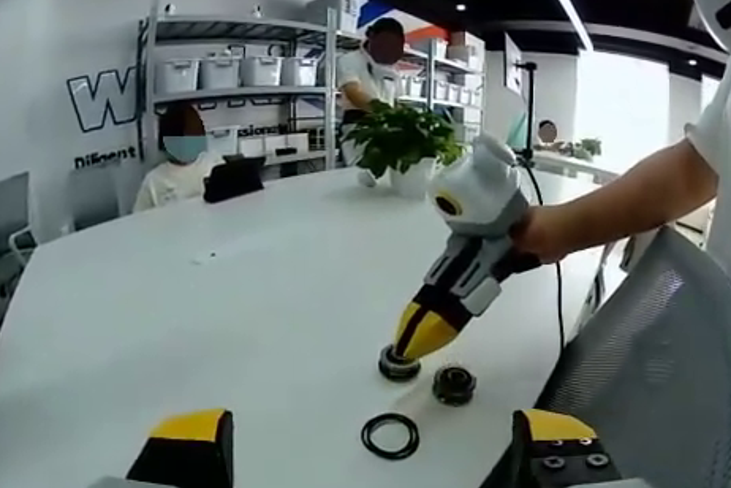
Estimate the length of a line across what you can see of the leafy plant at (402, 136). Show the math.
Physical span: about 29.1 cm
Edges: (359, 144), (453, 127)
Span in pixels = sqrt((453 - 359)^2 + (144 - 127)^2) = 96 px
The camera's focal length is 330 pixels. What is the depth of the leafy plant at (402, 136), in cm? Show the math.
Distance = focal length * physical span / span in pixels = 330 * 29.1 / 96 = 100.0 cm
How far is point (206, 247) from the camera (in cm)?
63.0
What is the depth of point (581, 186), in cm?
148.9
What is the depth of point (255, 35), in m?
2.234
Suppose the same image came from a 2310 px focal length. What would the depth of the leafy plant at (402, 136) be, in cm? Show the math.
Distance = focal length * physical span / span in pixels = 2310 * 29.1 / 96 = 700.2 cm
